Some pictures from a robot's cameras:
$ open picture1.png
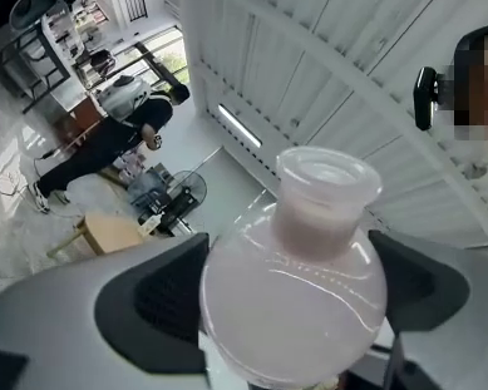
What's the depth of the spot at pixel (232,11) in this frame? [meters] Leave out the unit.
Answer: 1.80
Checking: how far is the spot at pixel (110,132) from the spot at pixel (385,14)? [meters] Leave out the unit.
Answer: 2.50
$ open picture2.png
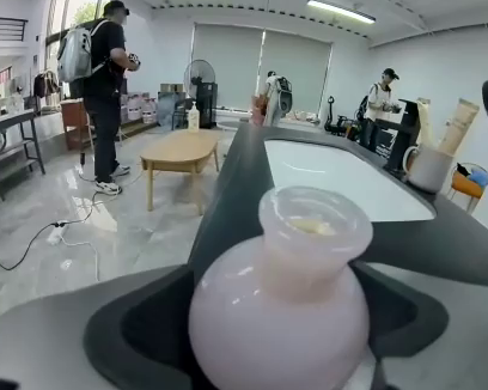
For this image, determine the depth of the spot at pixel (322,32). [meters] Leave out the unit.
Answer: 3.10
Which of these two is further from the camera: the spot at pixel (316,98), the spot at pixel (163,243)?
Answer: spot at pixel (316,98)
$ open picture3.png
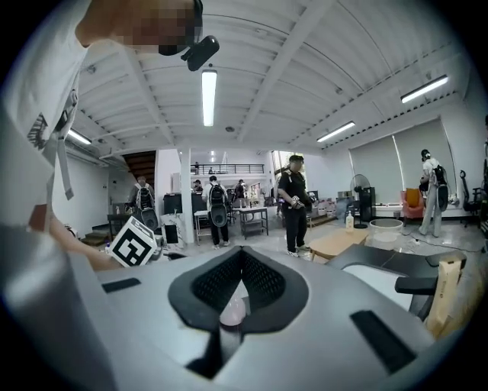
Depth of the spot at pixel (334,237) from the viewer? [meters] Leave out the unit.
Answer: 1.27
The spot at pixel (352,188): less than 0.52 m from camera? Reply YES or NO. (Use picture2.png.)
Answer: YES
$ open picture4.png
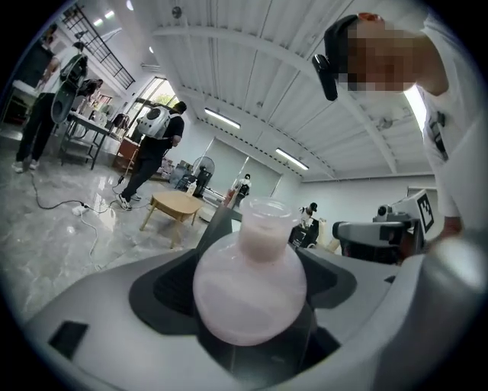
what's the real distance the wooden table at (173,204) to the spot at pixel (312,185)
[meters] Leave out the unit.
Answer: 4.77
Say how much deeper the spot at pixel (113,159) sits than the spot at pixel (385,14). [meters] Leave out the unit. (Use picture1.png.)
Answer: 0.87
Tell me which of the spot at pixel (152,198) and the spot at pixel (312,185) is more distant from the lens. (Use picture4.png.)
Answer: spot at pixel (312,185)
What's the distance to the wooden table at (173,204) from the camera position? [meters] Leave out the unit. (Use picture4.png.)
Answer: 1.14
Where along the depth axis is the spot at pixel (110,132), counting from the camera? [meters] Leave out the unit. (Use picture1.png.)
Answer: 1.48
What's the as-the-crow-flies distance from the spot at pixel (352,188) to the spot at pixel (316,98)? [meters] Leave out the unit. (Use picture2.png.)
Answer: 4.73
